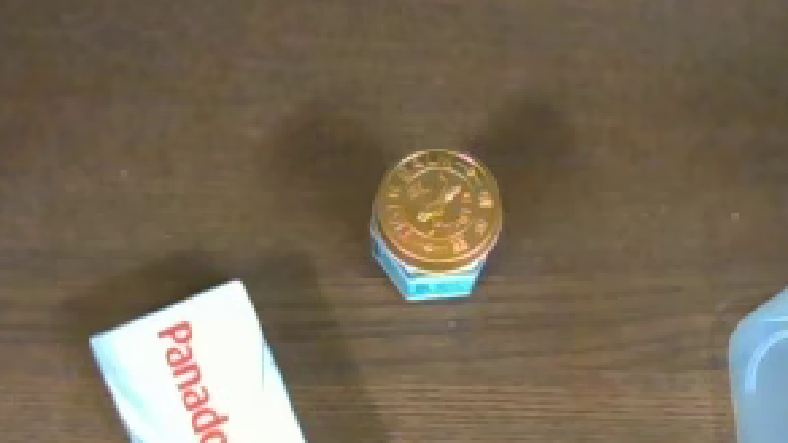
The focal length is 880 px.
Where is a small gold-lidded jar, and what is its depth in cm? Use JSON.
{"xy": [438, 201], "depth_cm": 27.2}
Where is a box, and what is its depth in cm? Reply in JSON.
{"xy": [184, 360], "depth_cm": 27.4}
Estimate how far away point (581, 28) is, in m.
0.349
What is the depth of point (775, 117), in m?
0.349
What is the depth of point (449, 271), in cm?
27.4
